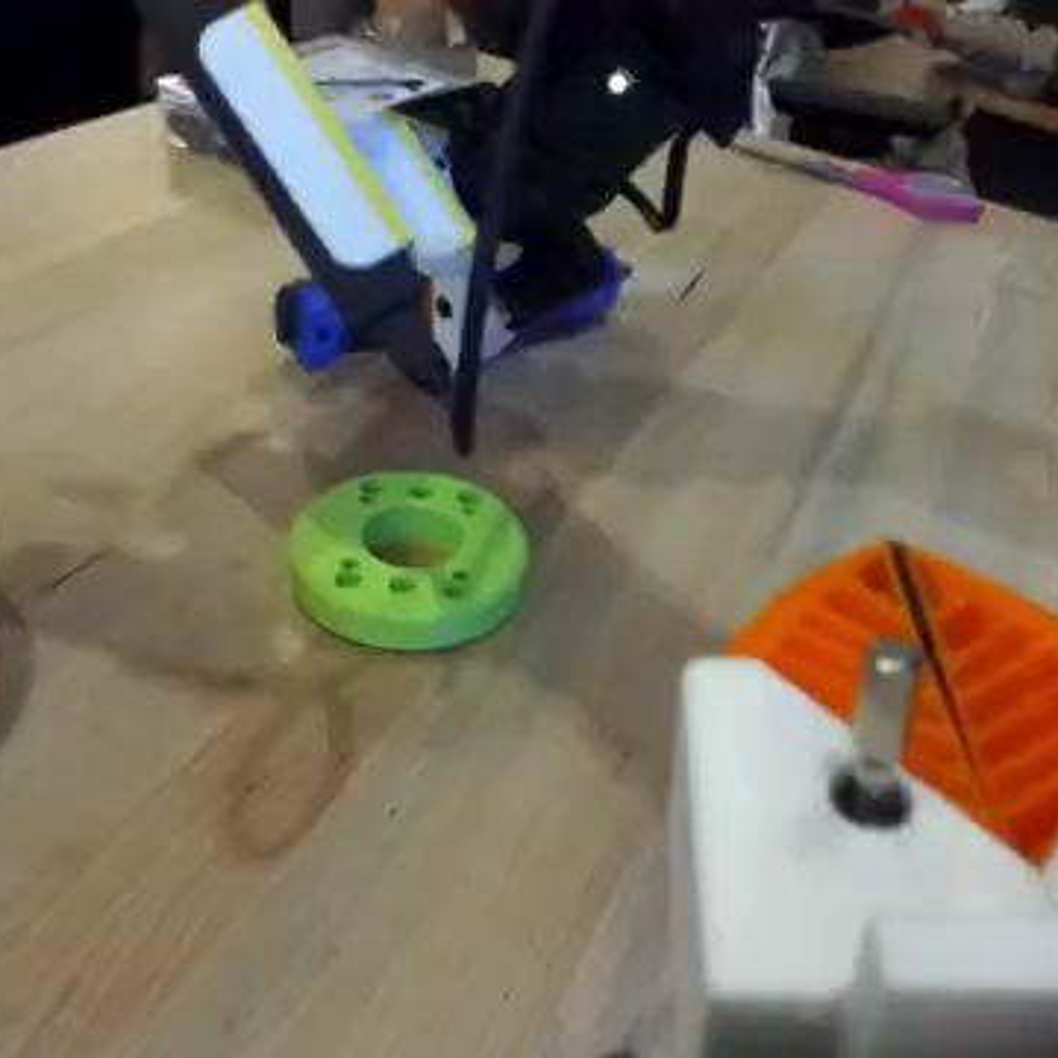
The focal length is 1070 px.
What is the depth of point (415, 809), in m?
0.33
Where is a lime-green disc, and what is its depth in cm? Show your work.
Pixel: (409, 545)
Endpoints: (292, 562), (527, 562)
Span in the image = 527 − 292 = 235 px
Actual span ≈ 8.5 cm
Distance = focal length × actual span / span in the image = 1070 × 8.5 / 235 = 38.7 cm
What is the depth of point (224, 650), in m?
0.37
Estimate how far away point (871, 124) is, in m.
1.34
